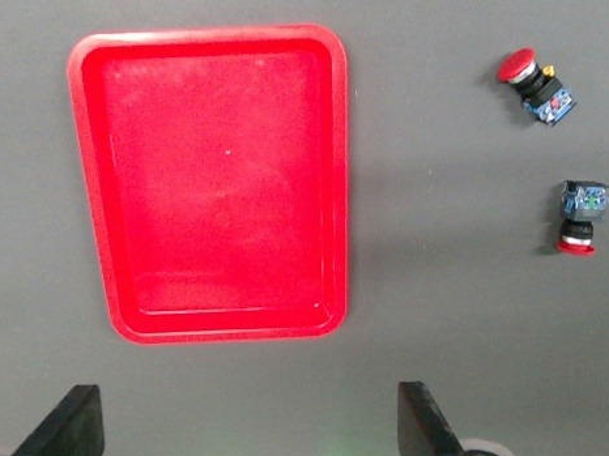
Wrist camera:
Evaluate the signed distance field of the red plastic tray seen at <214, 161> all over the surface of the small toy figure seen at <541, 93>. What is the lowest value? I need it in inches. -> 5.9 inches
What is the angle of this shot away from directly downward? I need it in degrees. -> 20 deg
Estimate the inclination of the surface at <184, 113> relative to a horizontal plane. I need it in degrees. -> 1 deg
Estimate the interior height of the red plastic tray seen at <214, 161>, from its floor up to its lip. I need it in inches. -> 0.9 inches
